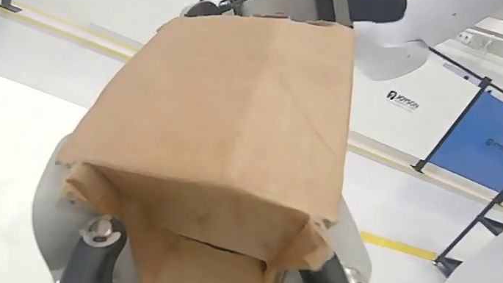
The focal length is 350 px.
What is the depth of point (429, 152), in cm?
389.1
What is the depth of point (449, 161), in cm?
389.4
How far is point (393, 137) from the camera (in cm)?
380.2
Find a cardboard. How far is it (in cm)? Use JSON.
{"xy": [216, 142], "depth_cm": 8.3}
